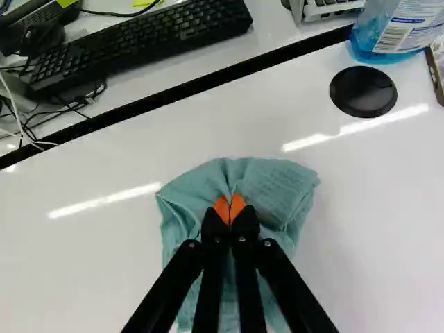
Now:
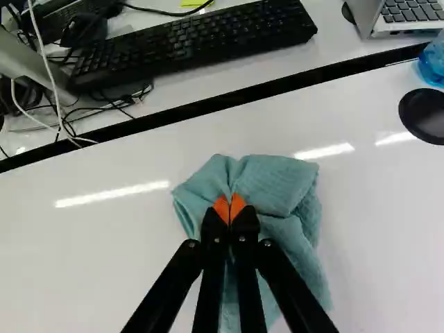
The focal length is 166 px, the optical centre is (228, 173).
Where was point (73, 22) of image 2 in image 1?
[29, 32]
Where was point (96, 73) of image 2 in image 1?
[51, 78]
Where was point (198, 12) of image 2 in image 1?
[147, 12]
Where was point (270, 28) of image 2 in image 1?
[209, 22]
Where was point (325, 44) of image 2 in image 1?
[263, 31]
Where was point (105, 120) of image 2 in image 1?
[62, 122]
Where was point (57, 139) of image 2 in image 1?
[21, 145]
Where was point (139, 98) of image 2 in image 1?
[93, 98]
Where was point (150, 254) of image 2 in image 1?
[107, 242]
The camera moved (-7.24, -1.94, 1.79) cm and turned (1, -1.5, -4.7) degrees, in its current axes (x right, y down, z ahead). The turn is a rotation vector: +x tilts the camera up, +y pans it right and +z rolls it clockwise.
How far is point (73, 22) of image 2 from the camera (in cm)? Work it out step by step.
Same point in image 1: (29, 32)
Lens distortion: too large to triangulate
Depth by eye ~ 33.5 cm
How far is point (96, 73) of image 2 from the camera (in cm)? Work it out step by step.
Same point in image 1: (51, 78)
Lens distortion: too large to triangulate
Depth by eye ~ 29.4 cm
